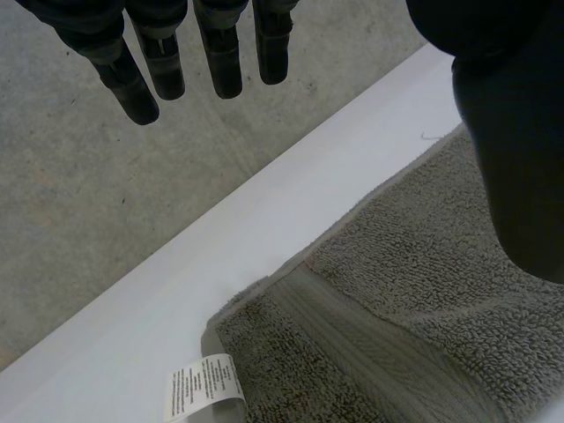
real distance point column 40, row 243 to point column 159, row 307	25.5 cm
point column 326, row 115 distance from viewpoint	72.5 cm
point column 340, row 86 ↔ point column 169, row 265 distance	50.7 cm
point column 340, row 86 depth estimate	73.4 cm
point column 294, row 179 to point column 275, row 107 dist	21.5 cm
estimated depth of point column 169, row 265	49.8 cm
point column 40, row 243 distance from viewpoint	51.4 cm
